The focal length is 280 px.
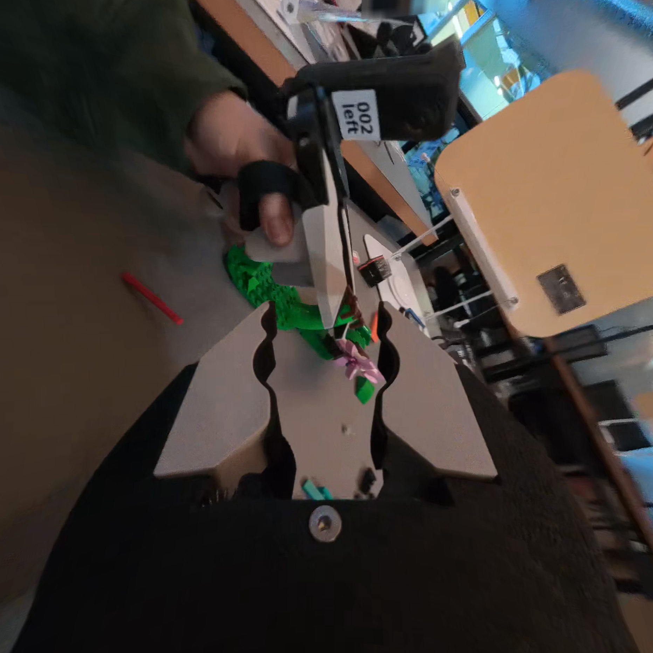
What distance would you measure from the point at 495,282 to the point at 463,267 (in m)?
1.61

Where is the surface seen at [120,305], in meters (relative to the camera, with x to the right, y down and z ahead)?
(-0.126, -0.012, 0.173)

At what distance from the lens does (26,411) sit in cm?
12.6

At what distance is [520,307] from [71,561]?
531 millimetres

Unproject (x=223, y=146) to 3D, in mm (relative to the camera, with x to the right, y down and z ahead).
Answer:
(-61, -106, 168)

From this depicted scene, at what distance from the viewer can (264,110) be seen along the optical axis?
45.2cm

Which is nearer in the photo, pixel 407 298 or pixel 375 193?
pixel 407 298

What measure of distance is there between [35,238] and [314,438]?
22.6cm

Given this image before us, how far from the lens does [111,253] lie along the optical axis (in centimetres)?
18.2

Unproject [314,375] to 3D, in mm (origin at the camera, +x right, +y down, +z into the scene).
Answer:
(-11, 49, 278)

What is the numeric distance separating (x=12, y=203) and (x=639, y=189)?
2.155 ft

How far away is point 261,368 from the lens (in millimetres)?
99

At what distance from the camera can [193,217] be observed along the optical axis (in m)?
0.24

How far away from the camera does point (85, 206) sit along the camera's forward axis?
0.600 ft

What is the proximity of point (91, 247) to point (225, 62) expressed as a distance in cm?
38.1

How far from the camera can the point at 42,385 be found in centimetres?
13.3

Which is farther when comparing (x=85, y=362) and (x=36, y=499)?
(x=85, y=362)

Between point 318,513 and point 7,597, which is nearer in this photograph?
point 318,513

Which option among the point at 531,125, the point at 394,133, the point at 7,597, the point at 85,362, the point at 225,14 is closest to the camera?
the point at 7,597

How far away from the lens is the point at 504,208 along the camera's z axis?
1.428ft

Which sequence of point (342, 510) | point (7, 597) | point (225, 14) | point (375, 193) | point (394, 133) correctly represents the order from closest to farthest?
point (342, 510) < point (7, 597) < point (394, 133) < point (225, 14) < point (375, 193)

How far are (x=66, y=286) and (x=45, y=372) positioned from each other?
0.05 meters

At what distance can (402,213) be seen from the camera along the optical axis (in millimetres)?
624
